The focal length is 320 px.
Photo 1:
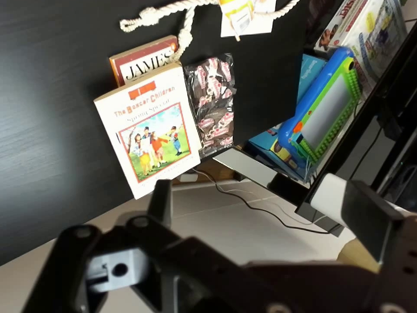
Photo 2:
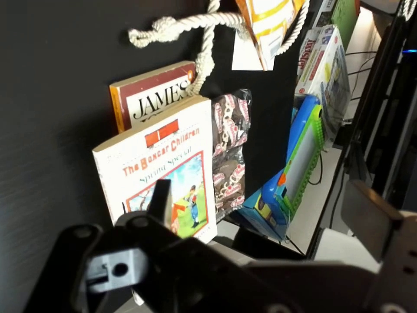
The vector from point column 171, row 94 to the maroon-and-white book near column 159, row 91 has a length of 2 cm.
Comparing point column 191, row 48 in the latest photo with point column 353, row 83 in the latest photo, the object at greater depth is point column 353, row 83 in the latest photo.
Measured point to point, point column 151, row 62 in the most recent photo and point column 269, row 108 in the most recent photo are 31 cm apart.
